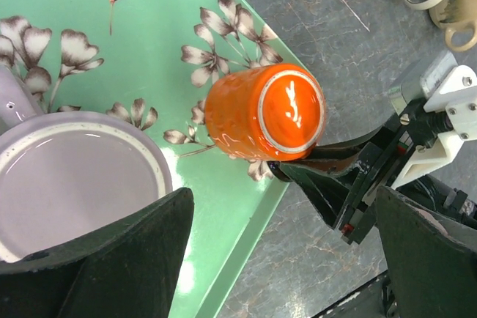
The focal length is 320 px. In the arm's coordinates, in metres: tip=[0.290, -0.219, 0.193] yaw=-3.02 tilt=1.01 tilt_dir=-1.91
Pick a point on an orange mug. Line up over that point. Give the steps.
Orange mug: at (265, 100)
Spot straight below the gripper: (172, 171)
Error right in the picture: about 0.047 m
Error up in the picture: about 0.059 m
Picture right, in the arm's axes = (cos(yaw), sin(yaw)) = (cos(-3.02), sin(-3.02)) = (-0.993, -0.121)
Picture up, in the arm's axes = (-sin(yaw), cos(yaw)) = (0.121, -0.993)
Move = error right * picture right + error up * picture up = 0.047 * (-0.993, -0.121) + 0.059 * (0.121, -0.993) = (-0.040, -0.064) m
Target = tip + move = (0.290, -0.219) + (-0.040, -0.064) = (0.250, -0.283) m
Length of the move = sqrt((-0.040)^2 + (-0.064)^2) = 0.075 m
Lined up before the move (within 0.02 m)? 0.075 >= 0.02, so no
